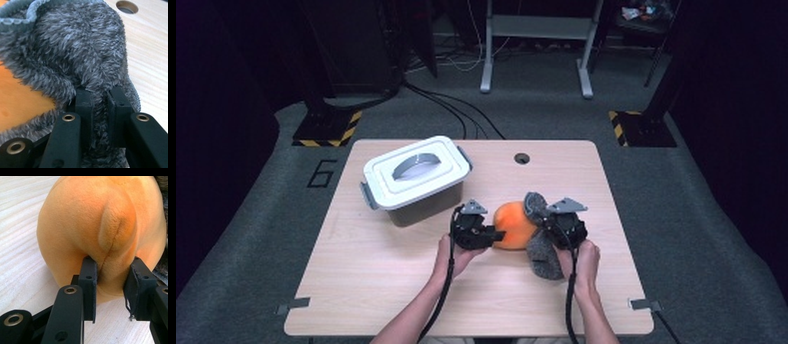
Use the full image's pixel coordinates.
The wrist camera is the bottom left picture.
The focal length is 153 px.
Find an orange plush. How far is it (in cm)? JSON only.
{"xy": [96, 228], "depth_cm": 7.9}
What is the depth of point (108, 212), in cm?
7.4
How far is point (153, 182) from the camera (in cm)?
9.6
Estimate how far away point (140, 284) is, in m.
0.07
